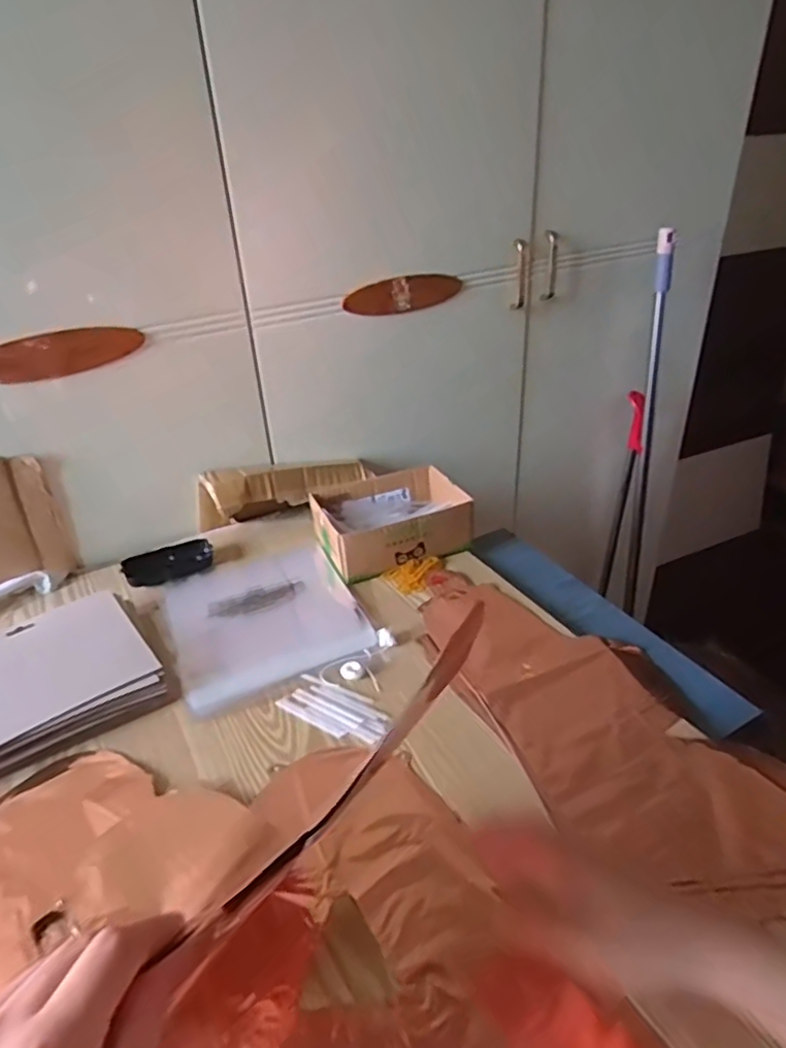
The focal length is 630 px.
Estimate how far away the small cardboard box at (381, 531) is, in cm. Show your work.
Edges: (319, 542), (472, 498)
True size ≈ 20.8 cm
Apparent size = √((472 − 319)² + (542 − 498)²) = 159 px
Depth = focal length × true size / apparent size = 630 × 20.8 / 159 = 82.4 cm
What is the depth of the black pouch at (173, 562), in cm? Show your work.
Edges: (123, 575), (213, 549)
True size ≈ 11.9 cm
Apparent size = √((213 − 123)² + (575 − 549)²) = 94 px
Depth = focal length × true size / apparent size = 630 × 11.9 / 94 = 79.8 cm
